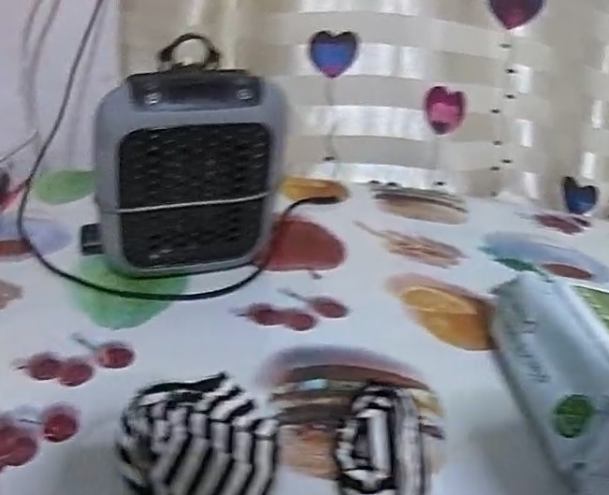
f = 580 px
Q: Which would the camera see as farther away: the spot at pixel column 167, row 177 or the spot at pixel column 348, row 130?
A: I'd go with the spot at pixel column 348, row 130.
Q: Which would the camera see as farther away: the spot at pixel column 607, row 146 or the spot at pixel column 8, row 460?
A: I'd go with the spot at pixel column 607, row 146.
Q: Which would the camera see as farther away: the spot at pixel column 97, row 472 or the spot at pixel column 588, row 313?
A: I'd go with the spot at pixel column 588, row 313.
